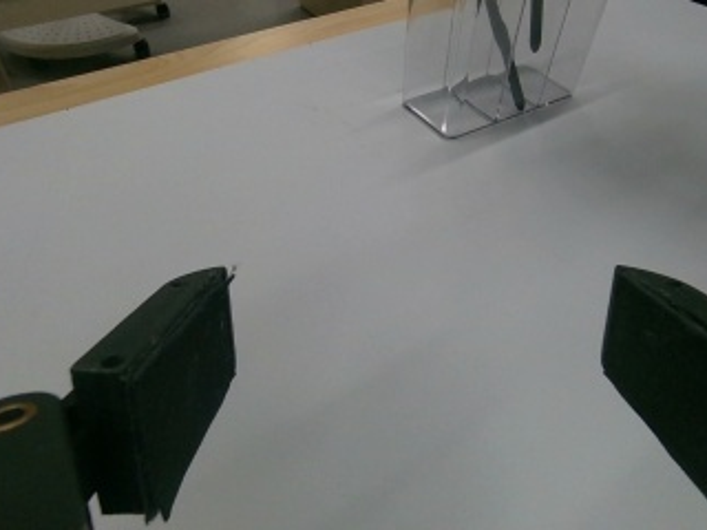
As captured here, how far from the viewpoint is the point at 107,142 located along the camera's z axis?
0.324m

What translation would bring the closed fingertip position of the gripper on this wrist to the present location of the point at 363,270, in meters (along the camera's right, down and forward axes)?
(-0.009, -0.004, 0.135)

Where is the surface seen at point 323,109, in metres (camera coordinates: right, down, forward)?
(-0.022, -0.114, 0.351)

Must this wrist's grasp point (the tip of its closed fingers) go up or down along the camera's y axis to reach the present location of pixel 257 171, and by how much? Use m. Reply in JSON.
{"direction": "up", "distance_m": 0.066}

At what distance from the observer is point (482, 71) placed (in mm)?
294

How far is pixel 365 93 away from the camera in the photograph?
36.7 cm

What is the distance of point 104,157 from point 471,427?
0.905ft

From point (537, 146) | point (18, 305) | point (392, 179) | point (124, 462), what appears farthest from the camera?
point (537, 146)

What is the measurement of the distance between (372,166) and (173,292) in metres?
0.232

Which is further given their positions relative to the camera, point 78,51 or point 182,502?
point 78,51

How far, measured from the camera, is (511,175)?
0.299m

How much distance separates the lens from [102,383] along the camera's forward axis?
0.210 feet

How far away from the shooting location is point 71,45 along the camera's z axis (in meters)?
1.543

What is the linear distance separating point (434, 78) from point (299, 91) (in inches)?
4.43

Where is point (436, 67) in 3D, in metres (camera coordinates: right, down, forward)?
(0.053, -0.126, 0.302)

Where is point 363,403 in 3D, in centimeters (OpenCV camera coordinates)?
(0.4, 5.7, 19.8)

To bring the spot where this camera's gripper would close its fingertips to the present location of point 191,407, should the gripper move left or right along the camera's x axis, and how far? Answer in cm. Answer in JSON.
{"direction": "left", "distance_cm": 4.1}

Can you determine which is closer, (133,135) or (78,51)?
(133,135)

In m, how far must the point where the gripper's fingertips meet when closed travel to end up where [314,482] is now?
0.103

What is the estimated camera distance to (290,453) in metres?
0.185

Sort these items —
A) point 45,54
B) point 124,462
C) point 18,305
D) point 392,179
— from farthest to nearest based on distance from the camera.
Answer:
point 45,54
point 392,179
point 18,305
point 124,462

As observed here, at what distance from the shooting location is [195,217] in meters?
0.274

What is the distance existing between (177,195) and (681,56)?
0.438 metres

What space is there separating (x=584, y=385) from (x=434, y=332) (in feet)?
0.223

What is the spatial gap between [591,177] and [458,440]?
19.9cm

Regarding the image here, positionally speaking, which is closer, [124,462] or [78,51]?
[124,462]

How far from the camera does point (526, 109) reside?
0.342 m
